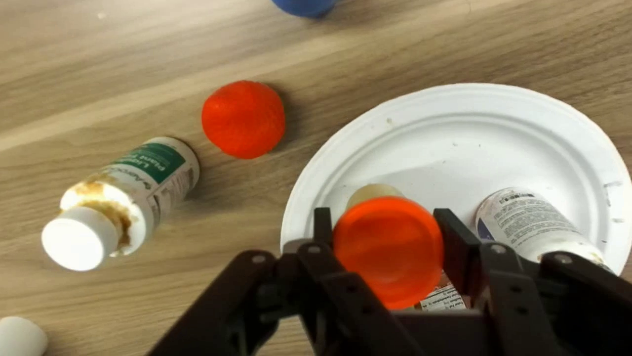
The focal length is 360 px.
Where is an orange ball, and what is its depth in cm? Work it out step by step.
Pixel: (245, 119)
Edges: (201, 120), (285, 120)
Apparent size = 285 - 201 = 84 px
Real size ≈ 4.3 cm
Depth = focal length * real size / apparent size = 360 * 4.3 / 84 = 18.4 cm
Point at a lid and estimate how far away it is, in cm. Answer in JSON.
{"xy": [387, 252], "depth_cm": 15.8}
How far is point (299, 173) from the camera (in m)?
0.239
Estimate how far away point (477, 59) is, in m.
0.204
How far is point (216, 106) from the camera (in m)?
0.179
